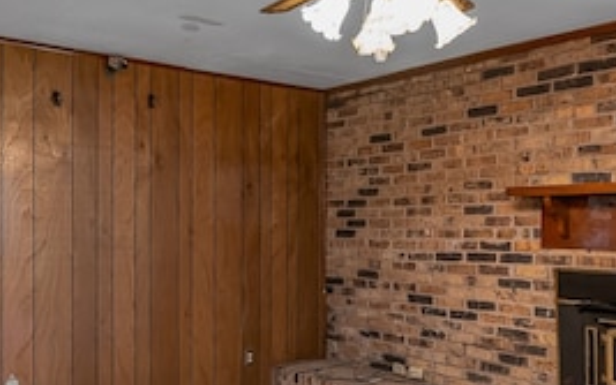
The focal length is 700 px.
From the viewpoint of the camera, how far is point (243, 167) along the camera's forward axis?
496cm

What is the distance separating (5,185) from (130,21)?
1185 mm

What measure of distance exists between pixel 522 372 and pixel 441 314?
2.25 ft

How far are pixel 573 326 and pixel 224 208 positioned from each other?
7.90ft

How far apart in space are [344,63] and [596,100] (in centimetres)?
157

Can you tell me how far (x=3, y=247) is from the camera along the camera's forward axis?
3.96 metres

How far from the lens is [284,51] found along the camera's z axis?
4.26 metres

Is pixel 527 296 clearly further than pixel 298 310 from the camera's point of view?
No

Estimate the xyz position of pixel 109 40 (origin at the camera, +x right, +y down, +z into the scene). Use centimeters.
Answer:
(-110, -83, 404)

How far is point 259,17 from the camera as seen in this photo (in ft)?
11.8

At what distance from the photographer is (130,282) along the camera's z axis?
4403 mm

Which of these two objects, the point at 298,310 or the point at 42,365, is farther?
the point at 298,310

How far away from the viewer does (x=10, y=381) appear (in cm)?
391

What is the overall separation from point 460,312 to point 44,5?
2.84 m

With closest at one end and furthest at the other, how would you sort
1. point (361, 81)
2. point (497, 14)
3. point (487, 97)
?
1. point (497, 14)
2. point (487, 97)
3. point (361, 81)

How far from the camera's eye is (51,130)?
4.18 m

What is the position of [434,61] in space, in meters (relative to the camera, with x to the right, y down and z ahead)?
(0.80, -0.80, 4.44)

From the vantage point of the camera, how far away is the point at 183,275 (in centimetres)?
463

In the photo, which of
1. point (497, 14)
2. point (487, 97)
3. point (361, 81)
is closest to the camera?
point (497, 14)

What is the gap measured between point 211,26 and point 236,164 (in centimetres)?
135

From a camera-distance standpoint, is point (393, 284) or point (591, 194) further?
point (393, 284)

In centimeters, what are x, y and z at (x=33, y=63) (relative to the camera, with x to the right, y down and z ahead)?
(-156, -71, 414)

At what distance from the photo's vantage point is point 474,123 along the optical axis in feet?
14.1
